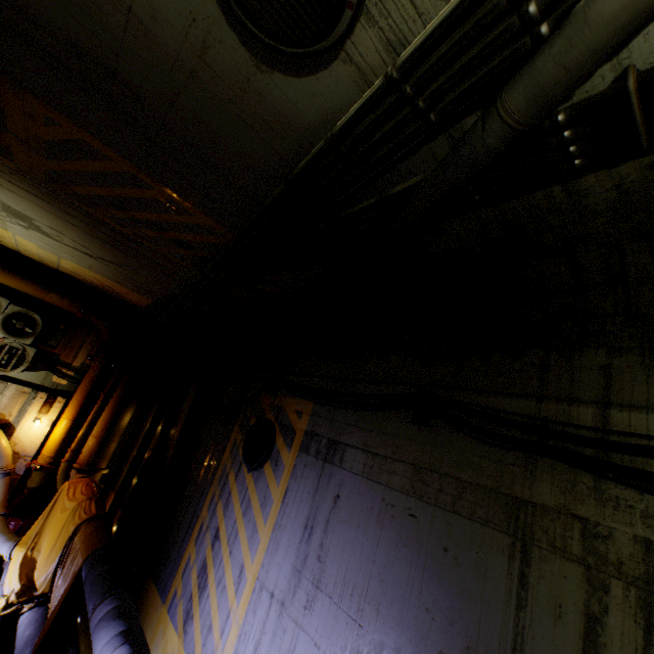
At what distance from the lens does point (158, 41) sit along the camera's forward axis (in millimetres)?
2172

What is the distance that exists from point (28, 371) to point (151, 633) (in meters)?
7.38

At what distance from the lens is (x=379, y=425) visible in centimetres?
386

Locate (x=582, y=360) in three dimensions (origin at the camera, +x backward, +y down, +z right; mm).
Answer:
(-2697, 274, 2111)

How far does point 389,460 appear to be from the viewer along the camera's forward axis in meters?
3.56

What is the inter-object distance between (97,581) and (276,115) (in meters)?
6.40

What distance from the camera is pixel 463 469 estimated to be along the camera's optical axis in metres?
2.98

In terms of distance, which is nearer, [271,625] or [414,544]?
[414,544]

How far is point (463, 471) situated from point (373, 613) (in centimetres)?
153

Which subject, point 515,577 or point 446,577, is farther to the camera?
point 446,577

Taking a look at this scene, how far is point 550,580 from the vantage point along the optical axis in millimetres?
2254

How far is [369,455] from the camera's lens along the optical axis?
3775 millimetres

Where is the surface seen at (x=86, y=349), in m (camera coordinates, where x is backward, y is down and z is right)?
(-9.67, 0.68, -7.12)

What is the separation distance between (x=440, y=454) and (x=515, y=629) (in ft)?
4.19

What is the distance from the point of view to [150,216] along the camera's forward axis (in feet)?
14.6

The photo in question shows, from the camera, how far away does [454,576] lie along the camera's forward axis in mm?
2662

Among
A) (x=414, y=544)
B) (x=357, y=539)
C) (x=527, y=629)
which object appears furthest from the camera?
(x=357, y=539)

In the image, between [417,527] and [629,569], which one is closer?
[629,569]

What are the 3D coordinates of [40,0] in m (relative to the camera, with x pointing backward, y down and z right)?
(-2.17, -2.16, -1.90)

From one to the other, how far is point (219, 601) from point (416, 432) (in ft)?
12.1

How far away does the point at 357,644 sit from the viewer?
2.96 m

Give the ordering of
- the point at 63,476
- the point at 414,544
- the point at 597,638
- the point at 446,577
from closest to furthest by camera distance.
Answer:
the point at 597,638 < the point at 446,577 < the point at 414,544 < the point at 63,476

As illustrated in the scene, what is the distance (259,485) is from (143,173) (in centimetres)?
442
